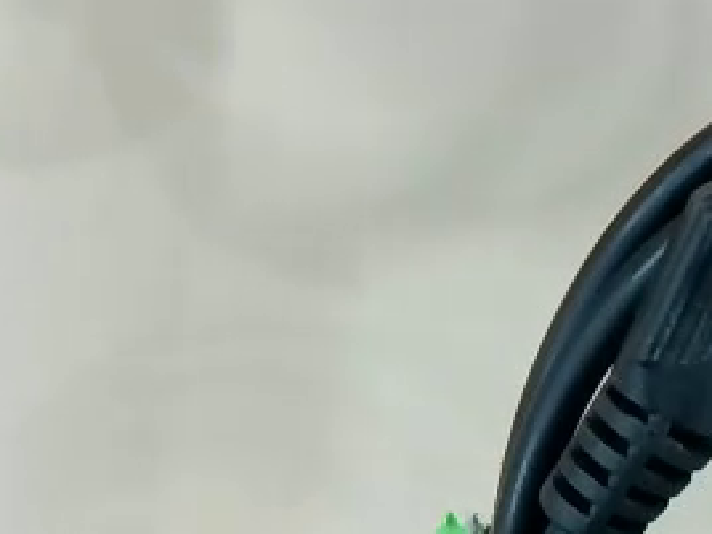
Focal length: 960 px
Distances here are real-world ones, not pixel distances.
| point-to-point distance the spot at pixel <259, 208>–the spot at pixel <365, 30> | 61 millimetres |
| the spot at pixel <495, 259> z distance from camera | 281 millimetres |
| distance between the spot at pixel <620, 503> and the spot at pixel <181, 413> | 218 millimetres |
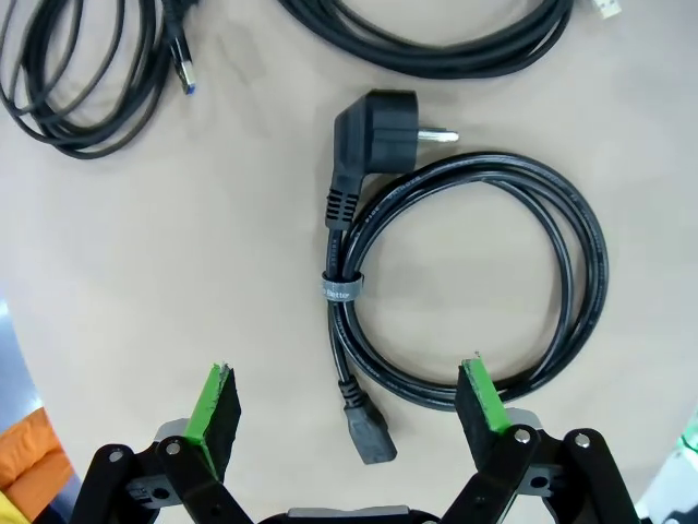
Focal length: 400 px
| point-to-point distance the spot at pixel <479, 329>–the spot at pixel <459, 348> | 16 millimetres |
| the spot at pixel <418, 340> z distance from camera | 220 millimetres |
| distance between the spot at pixel <243, 183> and the spot at pixel <418, 340> | 129 millimetres |
